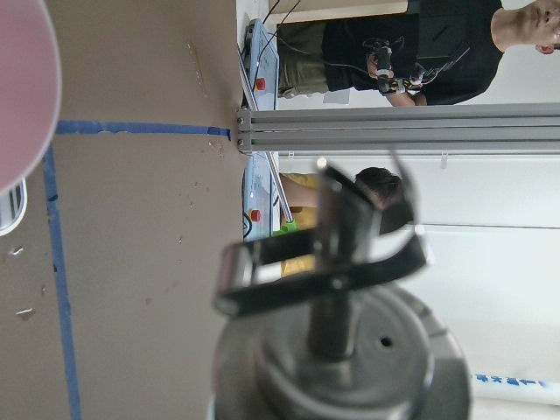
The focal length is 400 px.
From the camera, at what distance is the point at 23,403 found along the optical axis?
10.14 inches

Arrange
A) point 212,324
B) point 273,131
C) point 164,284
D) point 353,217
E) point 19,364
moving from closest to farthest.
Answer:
point 353,217 → point 19,364 → point 164,284 → point 212,324 → point 273,131

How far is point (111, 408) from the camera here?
348 mm

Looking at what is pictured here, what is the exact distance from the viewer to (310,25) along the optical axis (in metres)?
1.504

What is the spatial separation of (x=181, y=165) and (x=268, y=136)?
189 millimetres

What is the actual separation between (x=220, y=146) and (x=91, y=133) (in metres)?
0.273

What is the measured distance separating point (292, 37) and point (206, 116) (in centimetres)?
114.3

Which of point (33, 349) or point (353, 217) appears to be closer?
point (353, 217)

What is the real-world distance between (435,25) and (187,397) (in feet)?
3.759

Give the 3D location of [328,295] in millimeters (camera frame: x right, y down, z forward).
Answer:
(19, 34, 158)

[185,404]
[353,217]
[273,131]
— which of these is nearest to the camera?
[353,217]

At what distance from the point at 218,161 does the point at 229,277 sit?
417mm

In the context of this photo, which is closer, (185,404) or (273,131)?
(185,404)

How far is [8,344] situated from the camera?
24.7 cm

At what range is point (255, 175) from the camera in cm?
99.7

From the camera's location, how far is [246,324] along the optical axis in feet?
0.586

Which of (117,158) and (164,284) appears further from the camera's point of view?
(164,284)

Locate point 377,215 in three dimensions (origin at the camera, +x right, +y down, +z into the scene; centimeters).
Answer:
(3.7, 0.3, 15.5)

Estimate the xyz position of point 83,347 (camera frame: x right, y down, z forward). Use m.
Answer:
(-0.153, 0.108, 0.312)

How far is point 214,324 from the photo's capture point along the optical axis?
576 mm

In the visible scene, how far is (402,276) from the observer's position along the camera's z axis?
153 millimetres

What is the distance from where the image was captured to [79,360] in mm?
307

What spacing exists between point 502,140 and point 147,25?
458 millimetres
